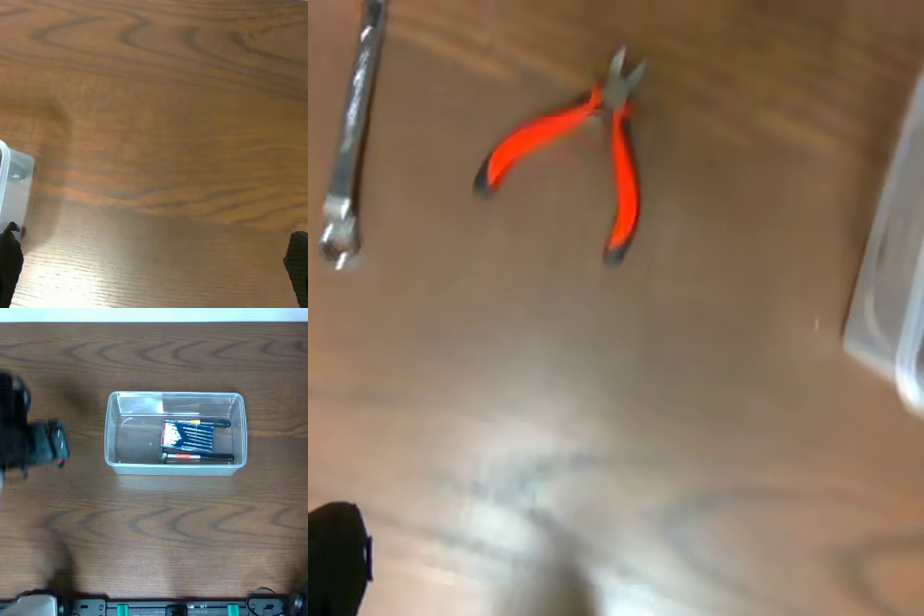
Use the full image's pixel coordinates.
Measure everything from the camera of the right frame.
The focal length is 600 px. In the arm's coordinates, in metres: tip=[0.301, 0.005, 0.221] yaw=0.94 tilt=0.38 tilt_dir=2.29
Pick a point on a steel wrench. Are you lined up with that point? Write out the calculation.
Steel wrench: at (352, 128)
Spot straight below the gripper: (619, 353)
Gap right in the picture: about -0.138 m
Gap up in the picture: about 0.117 m
Picture right, in the arm's axes = (cos(yaw), sin(yaw)) = (cos(0.94), sin(0.94)) = (0.590, 0.808)
Picture up, in the arm's axes = (-sin(yaw), cos(yaw)) = (-0.808, 0.590)
Move = gap right * picture right + gap up * picture up = -0.138 * (0.590, 0.808) + 0.117 * (-0.808, 0.590) = (-0.176, -0.042) m
Goal = tip + move = (0.301, 0.005) + (-0.176, -0.042) = (0.125, -0.037) m
Length of the move = sqrt((-0.176)^2 + (-0.042)^2) = 0.181 m
Lined up (within 0.02 m)? 0.181 >= 0.02, so no
